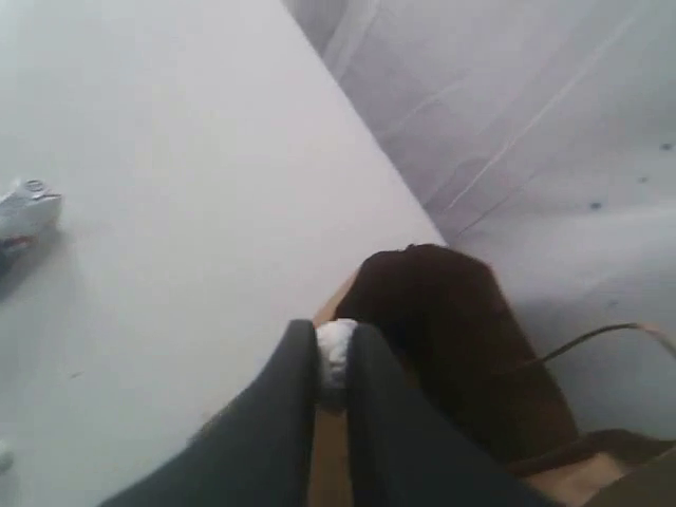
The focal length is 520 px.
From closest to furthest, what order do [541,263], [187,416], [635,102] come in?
[187,416]
[635,102]
[541,263]

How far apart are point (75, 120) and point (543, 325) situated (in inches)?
25.60

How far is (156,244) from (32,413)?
0.19 metres

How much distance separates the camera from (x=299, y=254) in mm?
603

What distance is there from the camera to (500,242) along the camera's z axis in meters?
0.77

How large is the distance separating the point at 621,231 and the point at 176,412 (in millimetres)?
535

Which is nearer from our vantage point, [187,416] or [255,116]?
[187,416]

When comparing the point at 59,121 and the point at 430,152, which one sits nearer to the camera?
the point at 59,121

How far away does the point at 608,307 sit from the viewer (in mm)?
663

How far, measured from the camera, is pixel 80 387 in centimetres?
44.5

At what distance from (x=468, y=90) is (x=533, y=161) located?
0.461 ft

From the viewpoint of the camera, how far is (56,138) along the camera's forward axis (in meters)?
0.55

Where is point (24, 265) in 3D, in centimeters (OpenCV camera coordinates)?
(-28.2, 3.2, 47.7)

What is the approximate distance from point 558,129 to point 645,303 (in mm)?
236

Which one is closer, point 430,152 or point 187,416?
point 187,416

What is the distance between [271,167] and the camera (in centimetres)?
66.0

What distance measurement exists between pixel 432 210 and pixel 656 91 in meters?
0.36

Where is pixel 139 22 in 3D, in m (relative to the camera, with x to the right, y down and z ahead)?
(-0.263, -0.278, 0.703)

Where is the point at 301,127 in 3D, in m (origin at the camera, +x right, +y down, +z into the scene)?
(-0.048, -0.144, 0.724)

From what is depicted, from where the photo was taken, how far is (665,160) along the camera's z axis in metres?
0.58

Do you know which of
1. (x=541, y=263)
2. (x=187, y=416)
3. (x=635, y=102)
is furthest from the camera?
(x=541, y=263)

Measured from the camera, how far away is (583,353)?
2.304 feet

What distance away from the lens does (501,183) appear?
29.29 inches
